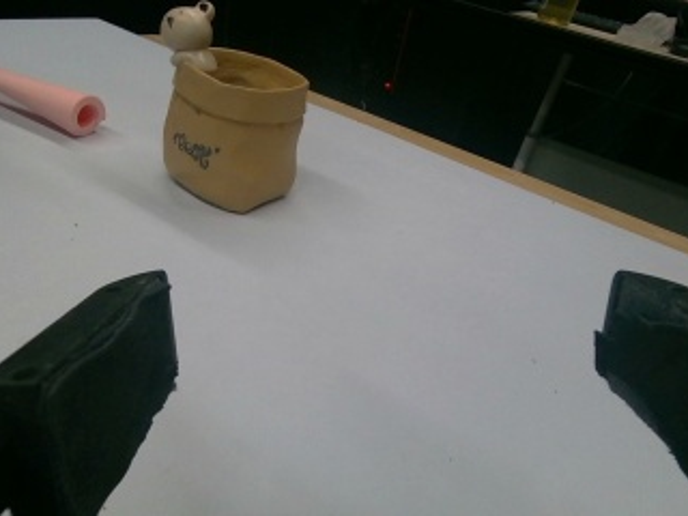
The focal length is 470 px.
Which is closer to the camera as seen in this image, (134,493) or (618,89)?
(134,493)

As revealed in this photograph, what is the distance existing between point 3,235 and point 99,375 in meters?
0.21

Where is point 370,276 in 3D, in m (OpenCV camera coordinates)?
(0.015, 0.010, 0.258)

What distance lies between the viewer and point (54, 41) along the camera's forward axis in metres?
0.49

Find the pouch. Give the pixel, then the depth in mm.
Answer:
[235, 130], 254 mm

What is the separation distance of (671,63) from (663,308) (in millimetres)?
1064

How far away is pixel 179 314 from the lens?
0.21m

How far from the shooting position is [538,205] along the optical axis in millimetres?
386

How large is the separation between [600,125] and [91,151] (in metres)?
1.60

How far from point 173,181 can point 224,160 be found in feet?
0.19

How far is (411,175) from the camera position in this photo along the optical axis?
0.39m

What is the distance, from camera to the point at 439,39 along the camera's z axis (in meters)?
1.70

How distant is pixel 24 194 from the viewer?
0.26 metres

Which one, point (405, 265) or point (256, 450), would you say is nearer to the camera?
point (256, 450)

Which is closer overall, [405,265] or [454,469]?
[454,469]

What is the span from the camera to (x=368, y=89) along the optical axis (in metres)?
1.88

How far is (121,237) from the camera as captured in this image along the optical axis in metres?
0.24

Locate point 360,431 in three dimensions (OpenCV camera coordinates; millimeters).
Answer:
(6, 65, 176)
